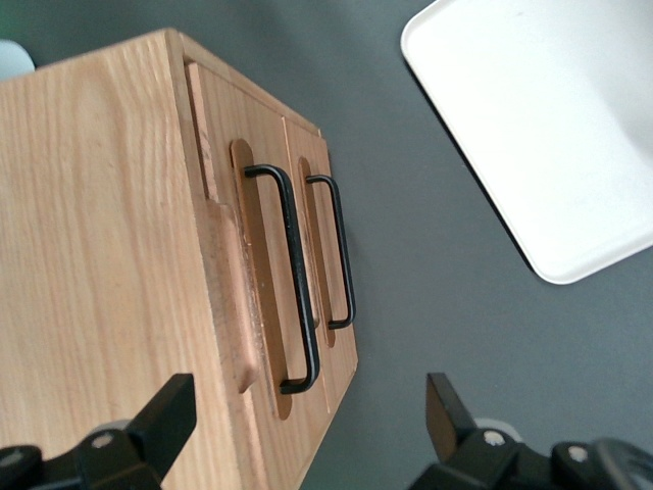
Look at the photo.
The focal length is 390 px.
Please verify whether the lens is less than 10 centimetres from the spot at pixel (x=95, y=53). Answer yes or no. No
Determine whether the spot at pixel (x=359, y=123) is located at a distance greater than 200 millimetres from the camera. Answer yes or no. Yes
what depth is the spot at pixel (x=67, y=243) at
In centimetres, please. 25.8
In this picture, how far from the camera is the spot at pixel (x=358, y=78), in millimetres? 522
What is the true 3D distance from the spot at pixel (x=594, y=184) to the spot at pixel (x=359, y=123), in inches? 11.8
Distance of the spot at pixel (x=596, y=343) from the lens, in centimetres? 48.8
